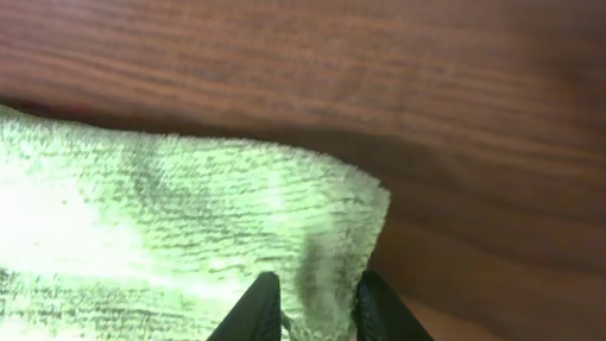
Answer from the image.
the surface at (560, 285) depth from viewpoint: 12.2 cm
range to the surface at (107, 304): 13.4 cm
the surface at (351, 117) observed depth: 14.6 cm
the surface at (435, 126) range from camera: 13.9 cm
